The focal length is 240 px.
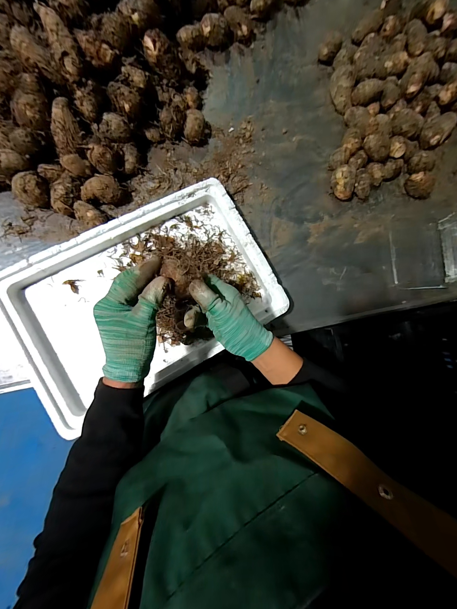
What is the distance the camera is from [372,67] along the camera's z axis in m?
0.53

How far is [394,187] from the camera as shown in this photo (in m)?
0.58

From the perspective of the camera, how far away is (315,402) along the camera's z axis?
25.7 cm

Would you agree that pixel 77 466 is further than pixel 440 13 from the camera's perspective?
No

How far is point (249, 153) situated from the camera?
1.741ft

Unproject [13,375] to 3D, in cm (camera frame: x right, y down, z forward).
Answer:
(-38.9, 12.9, 43.7)

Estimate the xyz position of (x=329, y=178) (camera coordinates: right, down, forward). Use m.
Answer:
(0.230, -0.287, 0.550)

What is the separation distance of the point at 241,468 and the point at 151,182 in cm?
51.9

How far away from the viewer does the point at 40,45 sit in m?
0.37

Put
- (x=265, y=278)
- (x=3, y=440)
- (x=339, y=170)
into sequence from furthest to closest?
(x=3, y=440), (x=339, y=170), (x=265, y=278)

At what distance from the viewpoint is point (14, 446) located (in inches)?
49.62

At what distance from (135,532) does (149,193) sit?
51.8 cm

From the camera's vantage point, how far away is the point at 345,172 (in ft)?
1.66

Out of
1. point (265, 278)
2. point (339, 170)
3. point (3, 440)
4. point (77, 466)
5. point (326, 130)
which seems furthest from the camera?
point (3, 440)

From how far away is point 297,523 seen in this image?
0.16 meters

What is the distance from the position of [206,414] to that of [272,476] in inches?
4.21

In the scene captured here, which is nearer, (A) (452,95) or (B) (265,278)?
(B) (265,278)

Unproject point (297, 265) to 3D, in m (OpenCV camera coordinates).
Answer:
(0.149, -0.083, 0.520)

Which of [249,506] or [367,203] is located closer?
[249,506]

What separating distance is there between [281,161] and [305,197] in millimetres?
98

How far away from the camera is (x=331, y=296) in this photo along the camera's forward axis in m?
0.53

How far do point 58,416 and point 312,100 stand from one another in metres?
0.83

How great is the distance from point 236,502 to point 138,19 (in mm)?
666
